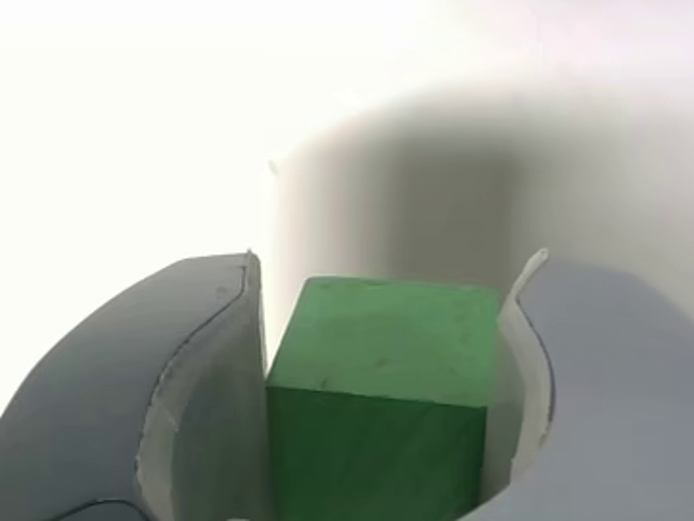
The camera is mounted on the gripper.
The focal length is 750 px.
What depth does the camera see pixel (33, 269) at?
24.6 cm
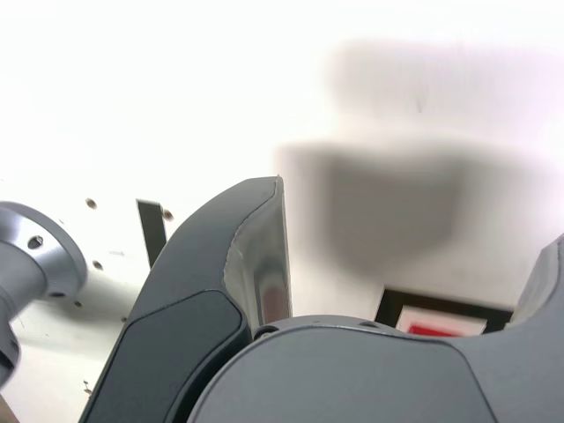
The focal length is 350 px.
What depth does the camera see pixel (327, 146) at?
20.6 cm
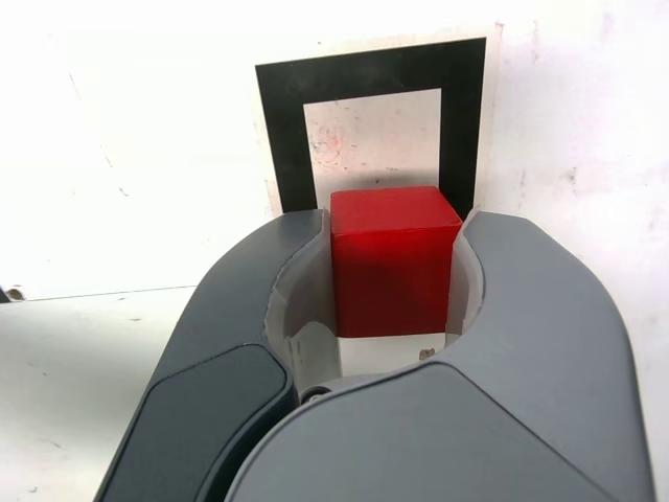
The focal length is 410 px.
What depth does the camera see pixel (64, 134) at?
18.6 cm
